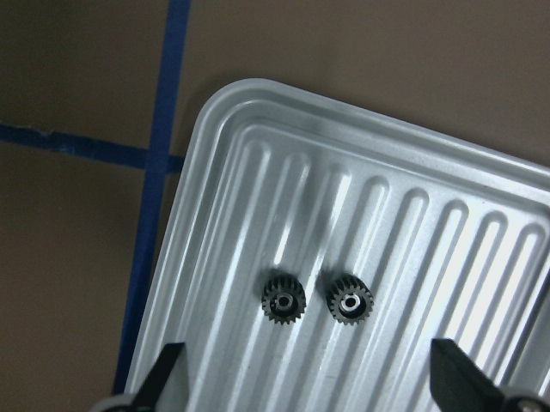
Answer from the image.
[request] Could you tell me whether the small black toothed bearing gear seen at x=284, y=298 would fit into a gap 0.009 m wide? (Y/N)
[reply] N
